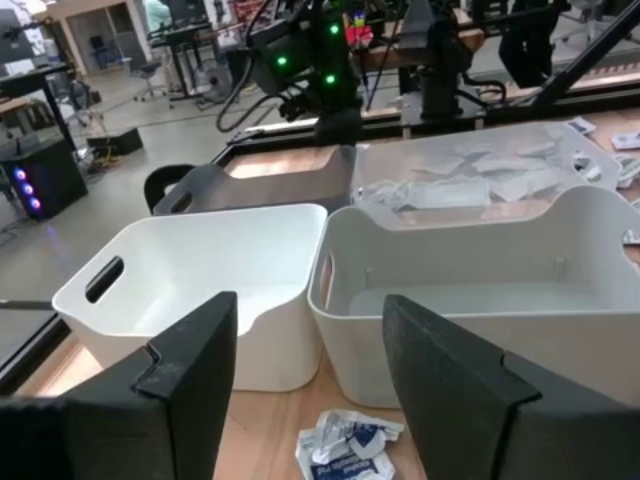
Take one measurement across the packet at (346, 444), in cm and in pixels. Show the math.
True span: about 5.5 cm
Opposite edges: (296, 444), (387, 444)
Apparent span = 387 - 296 = 91 px
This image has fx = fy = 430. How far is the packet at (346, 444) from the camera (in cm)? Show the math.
Depth = focal length * true span / apparent span = 430 * 5.5 / 91 = 26.0 cm
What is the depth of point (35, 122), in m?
3.52
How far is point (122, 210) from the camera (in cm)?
321.6
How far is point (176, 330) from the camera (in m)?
0.08
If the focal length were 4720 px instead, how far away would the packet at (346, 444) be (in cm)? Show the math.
Depth = focal length * true span / apparent span = 4720 * 5.5 / 91 = 285.3 cm
